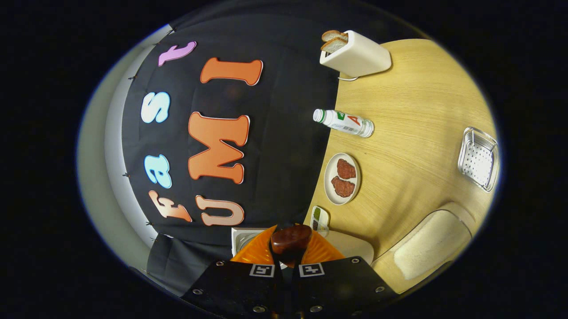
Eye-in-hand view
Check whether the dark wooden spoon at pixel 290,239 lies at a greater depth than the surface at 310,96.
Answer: nope
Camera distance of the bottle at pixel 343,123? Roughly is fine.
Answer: 0.31 m
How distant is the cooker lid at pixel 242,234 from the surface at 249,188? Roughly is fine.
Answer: 0.34 m
